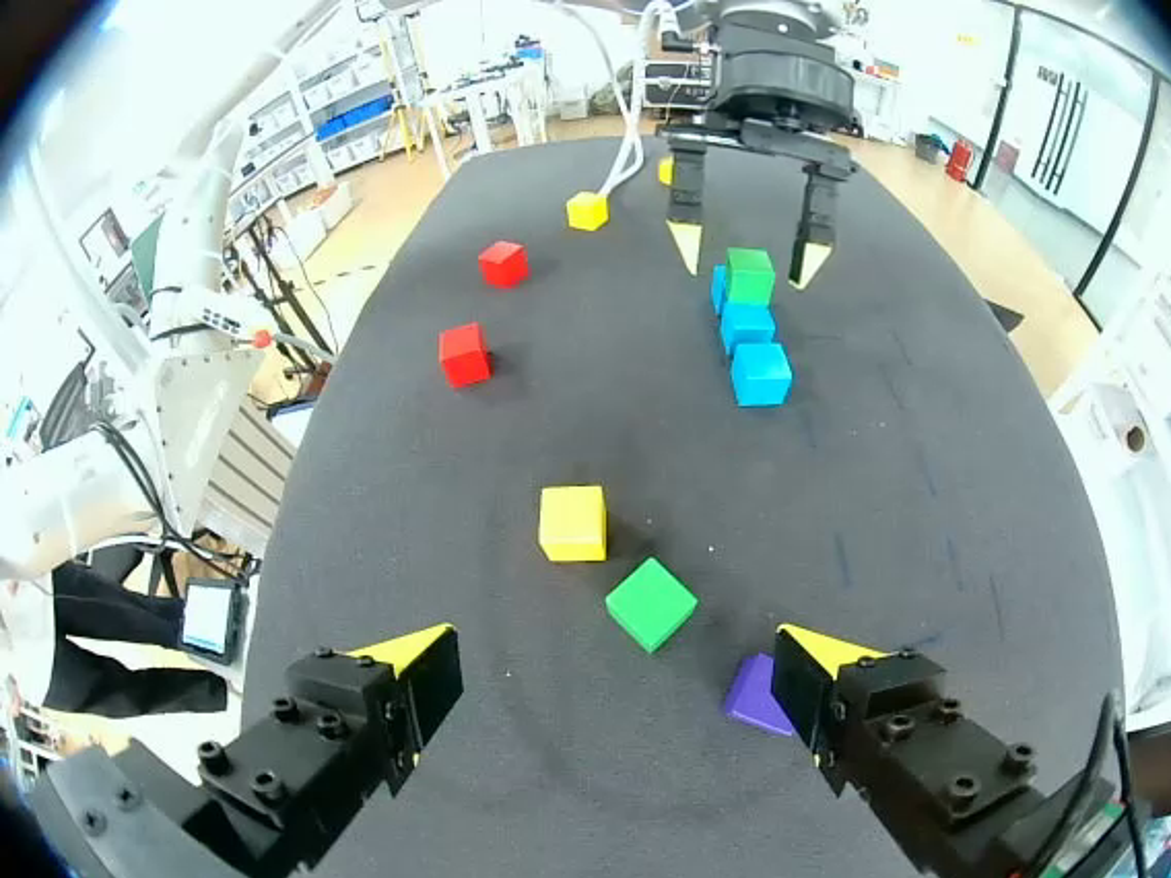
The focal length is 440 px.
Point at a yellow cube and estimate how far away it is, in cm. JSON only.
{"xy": [572, 524], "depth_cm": 20.7}
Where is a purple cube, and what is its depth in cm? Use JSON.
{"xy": [759, 697], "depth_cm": 16.3}
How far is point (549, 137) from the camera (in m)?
2.58
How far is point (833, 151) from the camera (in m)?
0.20
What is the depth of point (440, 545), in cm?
23.6
